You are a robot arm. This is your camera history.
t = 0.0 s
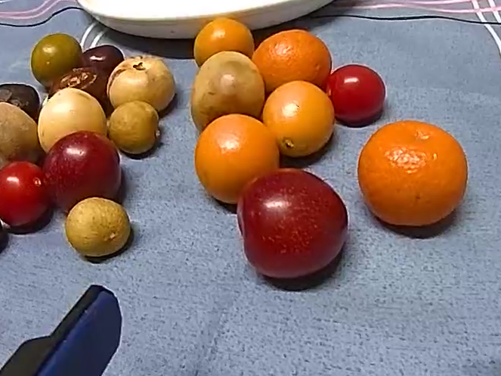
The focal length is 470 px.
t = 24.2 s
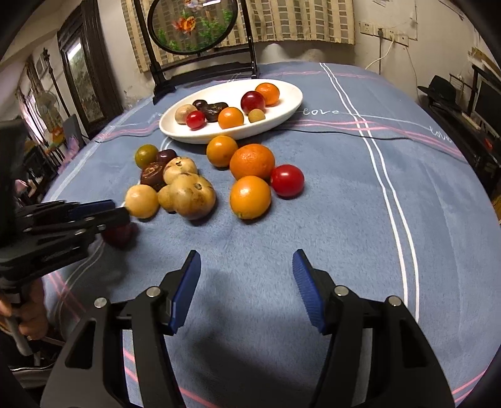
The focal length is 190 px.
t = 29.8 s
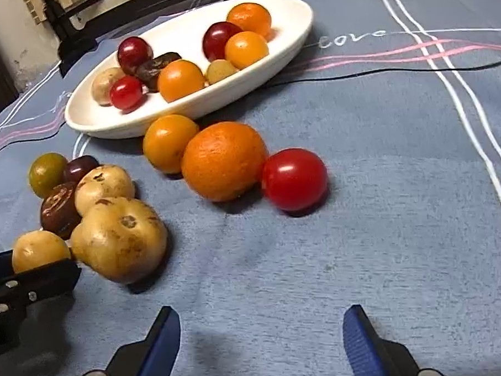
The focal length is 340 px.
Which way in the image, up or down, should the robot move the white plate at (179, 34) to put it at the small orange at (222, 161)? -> down
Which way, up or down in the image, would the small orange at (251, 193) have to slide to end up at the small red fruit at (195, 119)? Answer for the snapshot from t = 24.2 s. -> up
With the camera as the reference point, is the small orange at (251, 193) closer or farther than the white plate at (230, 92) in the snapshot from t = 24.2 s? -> closer
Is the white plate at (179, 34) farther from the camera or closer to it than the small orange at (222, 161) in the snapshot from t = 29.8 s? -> farther
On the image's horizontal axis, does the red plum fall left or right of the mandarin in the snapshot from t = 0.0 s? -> left
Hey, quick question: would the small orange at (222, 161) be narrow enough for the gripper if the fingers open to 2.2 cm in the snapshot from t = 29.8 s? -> no
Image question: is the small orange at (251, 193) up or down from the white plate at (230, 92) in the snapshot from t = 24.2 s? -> down
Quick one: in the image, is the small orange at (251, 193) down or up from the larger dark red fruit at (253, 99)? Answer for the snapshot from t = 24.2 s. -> down
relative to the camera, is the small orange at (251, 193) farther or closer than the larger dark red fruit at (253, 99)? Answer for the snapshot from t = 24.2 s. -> closer
